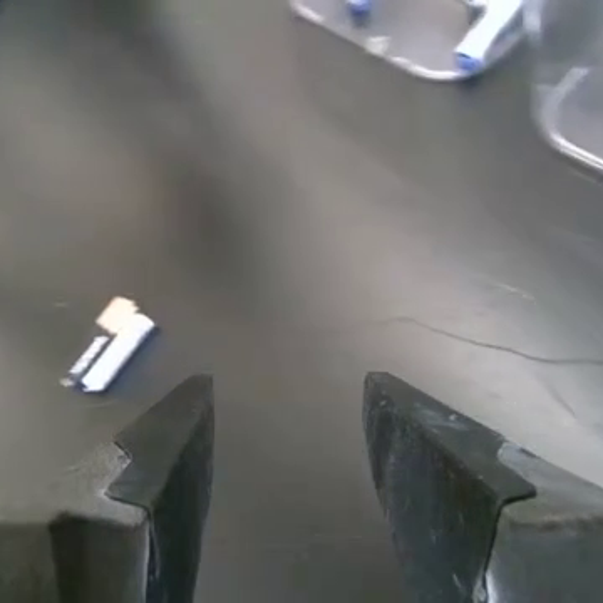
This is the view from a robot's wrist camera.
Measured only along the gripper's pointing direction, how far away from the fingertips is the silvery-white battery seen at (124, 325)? 149 mm
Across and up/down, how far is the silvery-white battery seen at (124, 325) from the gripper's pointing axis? 61 mm left, 47 mm down
